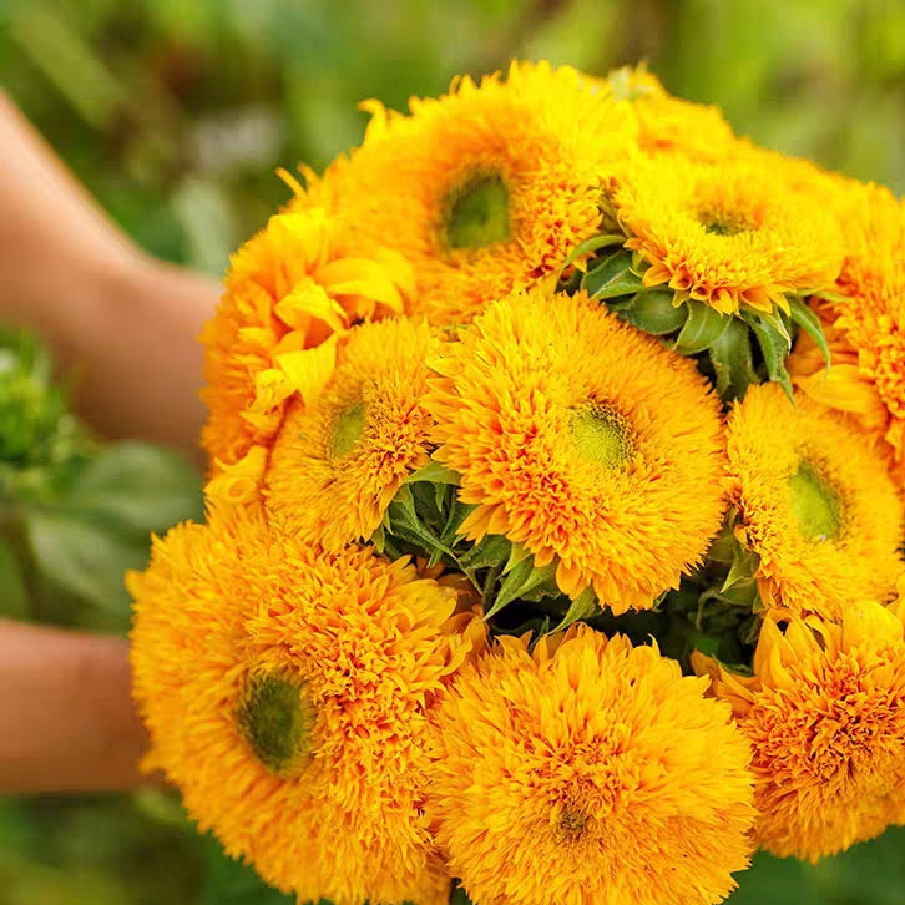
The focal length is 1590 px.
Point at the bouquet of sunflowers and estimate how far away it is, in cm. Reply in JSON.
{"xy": [585, 519], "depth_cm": 45.0}
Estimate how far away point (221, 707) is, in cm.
48.5
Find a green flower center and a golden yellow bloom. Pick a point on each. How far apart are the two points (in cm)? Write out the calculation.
Green flower center: at (277, 723), depth: about 47.3 cm
Golden yellow bloom: at (298, 702), depth: about 46.9 cm
Offset in the image plane: about 1.0 cm
Depth offset = 47.3 - 46.9 = 0.4 cm
Straight-line distance = sqrt(offset in the image plane^2 + depth offset^2) = sqrt(1.0^2 + 0.4^2) = 1.1 cm
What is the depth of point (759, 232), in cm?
47.8
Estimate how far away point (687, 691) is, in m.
0.455
